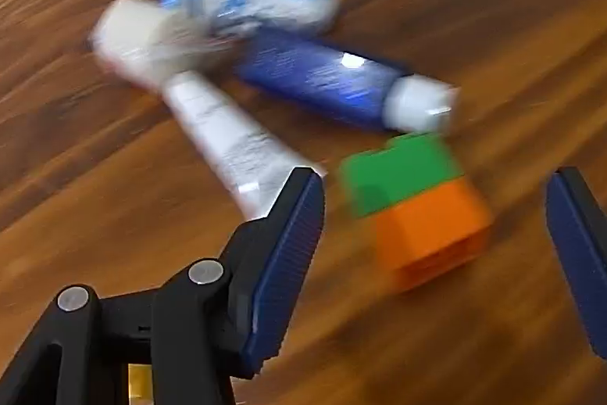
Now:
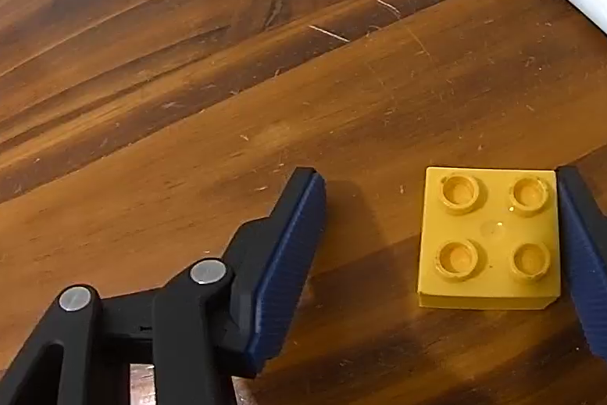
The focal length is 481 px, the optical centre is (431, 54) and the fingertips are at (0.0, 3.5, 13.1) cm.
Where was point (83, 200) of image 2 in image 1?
out of view
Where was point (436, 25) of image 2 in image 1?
[111, 173]
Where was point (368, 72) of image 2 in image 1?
[67, 216]
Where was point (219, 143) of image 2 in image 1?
out of view
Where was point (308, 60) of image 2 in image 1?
[34, 208]
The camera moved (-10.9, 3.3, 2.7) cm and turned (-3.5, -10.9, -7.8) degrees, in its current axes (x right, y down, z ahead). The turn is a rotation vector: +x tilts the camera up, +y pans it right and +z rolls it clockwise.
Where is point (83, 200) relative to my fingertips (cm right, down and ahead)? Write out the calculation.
Same point in image 1: out of view, so can't triangulate
Depth by eye ≈ 12.0 cm
Right of the camera ≈ -11.2 cm
Down from the camera ≈ 4.7 cm
Offset = (right, down, depth) - fingertips = (-11.2, 4.7, 12.0) - (0.0, 3.5, 13.1) = (-11.2, 1.2, -1.1) cm
Would the fingertips close on that exact spot? no
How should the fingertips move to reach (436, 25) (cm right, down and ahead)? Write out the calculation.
Same point in image 1: (111, 173)
Lens distortion: too large to triangulate
Depth by eye ≈ 16.5 cm
Right of the camera = (x - centre x) * depth / focal length = (436 - 431) * 16.5 / 481 = 0.2 cm
Down from the camera = (y - centre y) * depth / focal length = (25 - 54) * 16.5 / 481 = -1.0 cm
Offset = (right, down, depth) - fingertips = (0.2, -1.0, 16.5) - (0.0, 3.5, 13.1) = (0.2, -4.5, 3.4) cm
Would the fingertips close on that exact spot? no
